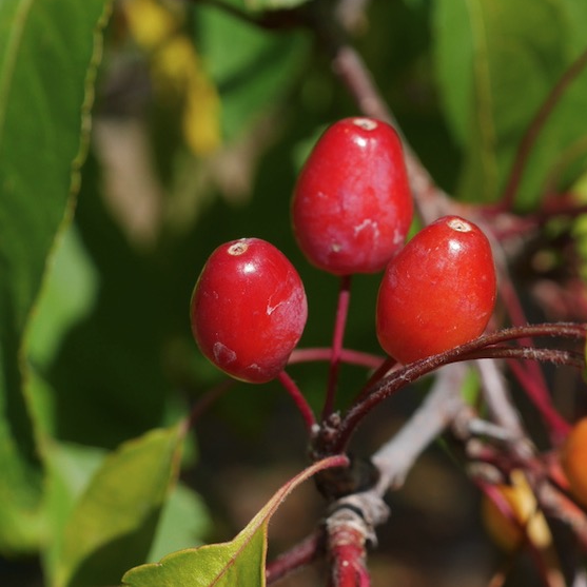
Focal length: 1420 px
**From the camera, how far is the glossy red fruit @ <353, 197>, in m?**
0.136 metres

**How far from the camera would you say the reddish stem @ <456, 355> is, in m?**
0.122 metres

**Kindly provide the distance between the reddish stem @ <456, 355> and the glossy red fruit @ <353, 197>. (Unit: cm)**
2.2 centimetres

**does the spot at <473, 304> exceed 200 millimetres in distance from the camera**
no

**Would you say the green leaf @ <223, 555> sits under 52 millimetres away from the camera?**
no

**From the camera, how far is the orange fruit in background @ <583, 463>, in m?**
0.145 metres

